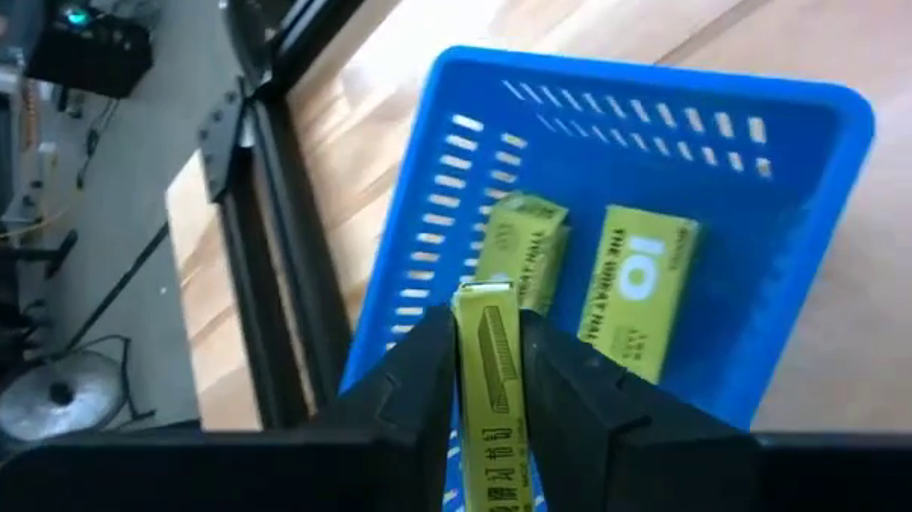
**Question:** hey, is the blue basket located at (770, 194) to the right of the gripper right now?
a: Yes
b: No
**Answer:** a

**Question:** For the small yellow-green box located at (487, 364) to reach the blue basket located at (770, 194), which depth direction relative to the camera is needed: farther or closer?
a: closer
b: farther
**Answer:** b

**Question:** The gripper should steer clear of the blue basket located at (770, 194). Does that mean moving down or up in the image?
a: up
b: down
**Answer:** b

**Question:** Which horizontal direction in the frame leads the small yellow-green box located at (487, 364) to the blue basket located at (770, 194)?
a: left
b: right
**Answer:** b

